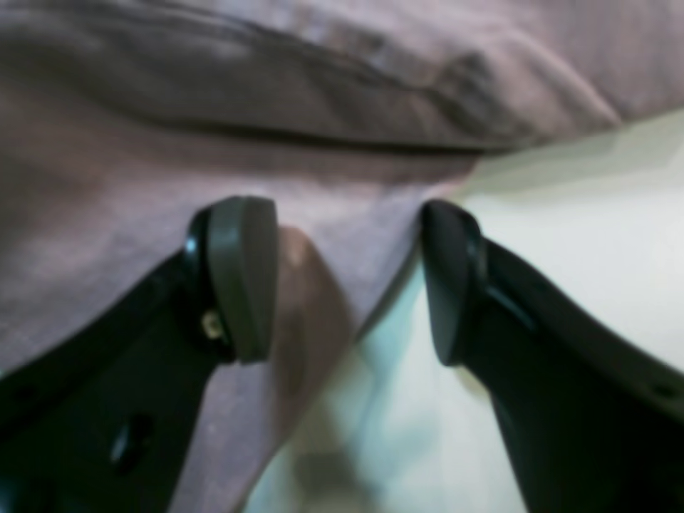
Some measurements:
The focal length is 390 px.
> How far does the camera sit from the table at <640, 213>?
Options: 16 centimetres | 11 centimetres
11 centimetres
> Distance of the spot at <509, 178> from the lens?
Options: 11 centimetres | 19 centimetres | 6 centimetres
11 centimetres
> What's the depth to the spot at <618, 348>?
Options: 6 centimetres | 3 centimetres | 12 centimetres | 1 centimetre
6 centimetres
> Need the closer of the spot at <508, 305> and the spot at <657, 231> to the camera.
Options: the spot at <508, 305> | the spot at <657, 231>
the spot at <508, 305>
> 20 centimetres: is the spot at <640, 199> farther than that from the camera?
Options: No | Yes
No
